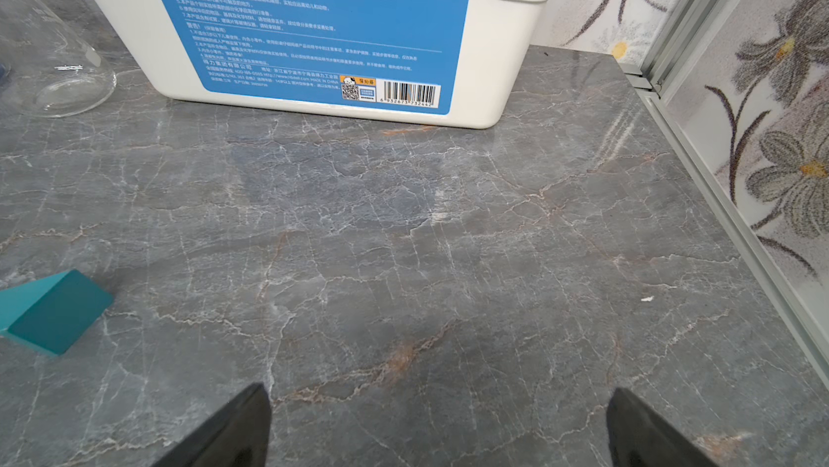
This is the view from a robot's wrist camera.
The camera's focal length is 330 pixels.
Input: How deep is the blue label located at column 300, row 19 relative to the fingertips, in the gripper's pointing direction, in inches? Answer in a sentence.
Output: Along the gripper's pointing direction, the blue label located at column 300, row 19 lies ahead of the fingertips by 6.8 inches.
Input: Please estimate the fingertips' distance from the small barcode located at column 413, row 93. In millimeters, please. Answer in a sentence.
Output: The distance separating the small barcode located at column 413, row 93 from the fingertips is 207 millimeters.
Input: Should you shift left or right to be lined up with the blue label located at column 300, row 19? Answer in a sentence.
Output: To reach the blue label located at column 300, row 19, the hand has to go left.
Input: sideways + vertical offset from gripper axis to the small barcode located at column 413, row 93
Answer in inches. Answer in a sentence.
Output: In the gripper frame, pointing the fingers straight at the small barcode located at column 413, row 93 calls for a shift of 0.7 inches left and 2.1 inches up.
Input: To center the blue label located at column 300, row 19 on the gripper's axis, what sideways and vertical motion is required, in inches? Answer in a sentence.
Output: To center the blue label located at column 300, row 19 on the tool axis, the gripper moves 3.3 inches left and 3.8 inches up.
